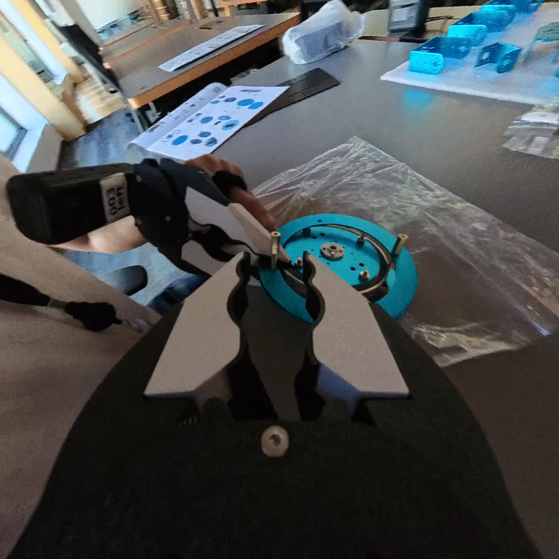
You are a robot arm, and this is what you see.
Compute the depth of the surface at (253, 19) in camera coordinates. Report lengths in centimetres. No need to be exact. 113
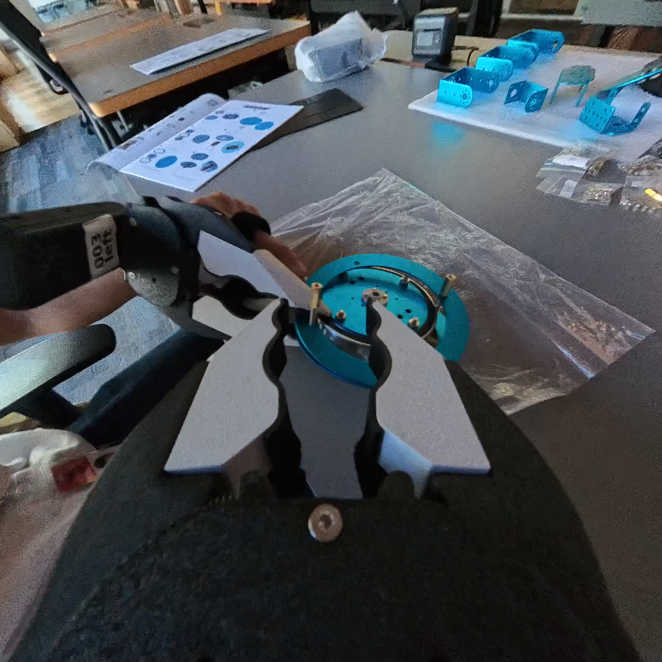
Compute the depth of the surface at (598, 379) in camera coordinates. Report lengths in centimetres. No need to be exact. 18
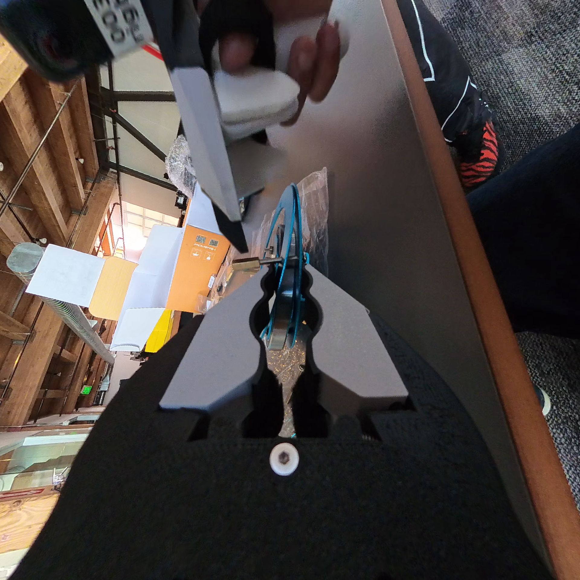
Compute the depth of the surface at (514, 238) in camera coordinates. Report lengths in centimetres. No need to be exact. 22
